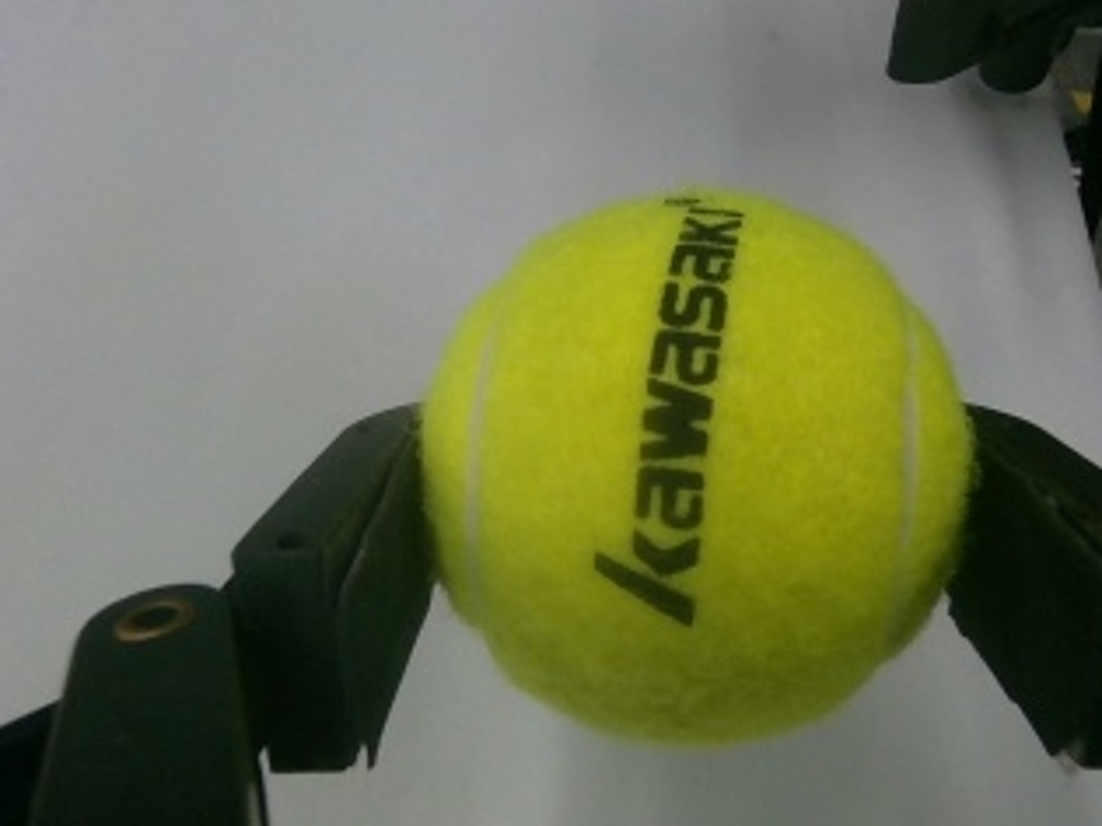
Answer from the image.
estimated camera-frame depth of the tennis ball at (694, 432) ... 6 cm.
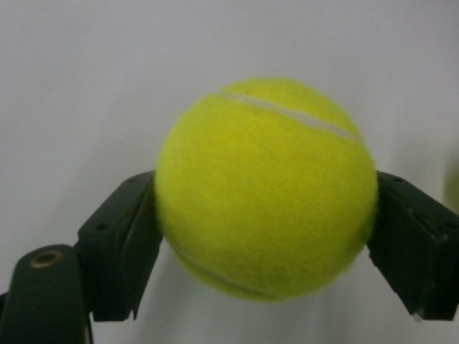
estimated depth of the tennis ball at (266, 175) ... 8 cm.
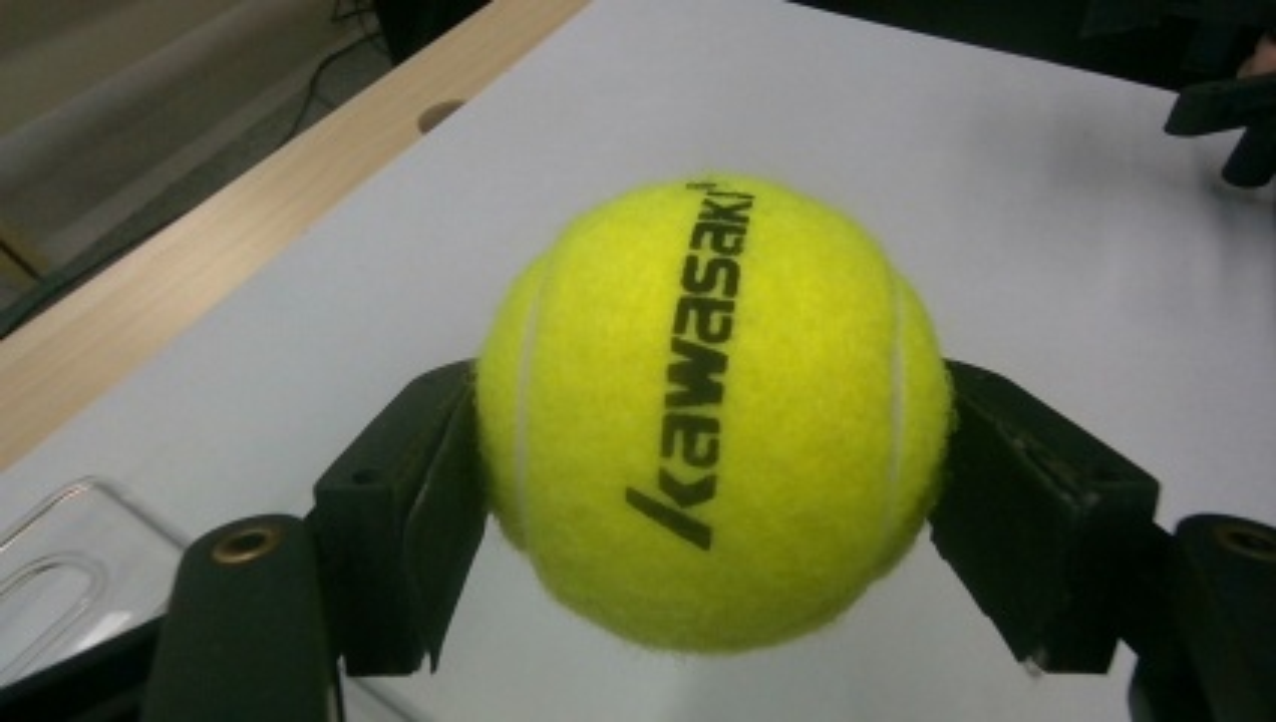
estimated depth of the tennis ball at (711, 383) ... 6 cm.
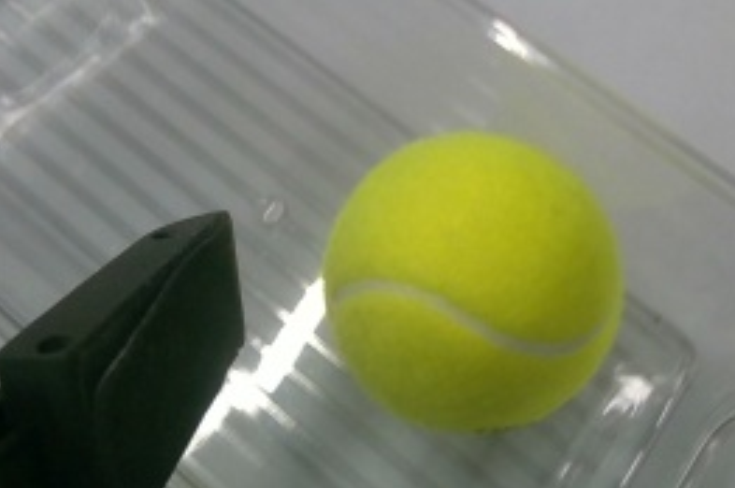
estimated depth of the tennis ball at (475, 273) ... 11 cm.
